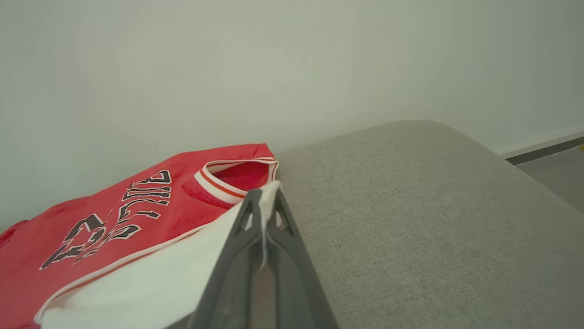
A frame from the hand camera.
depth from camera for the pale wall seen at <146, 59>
42.3 centimetres
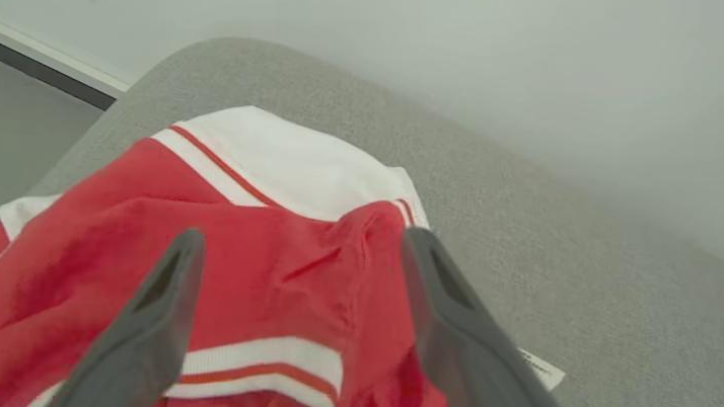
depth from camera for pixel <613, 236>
41.4 centimetres
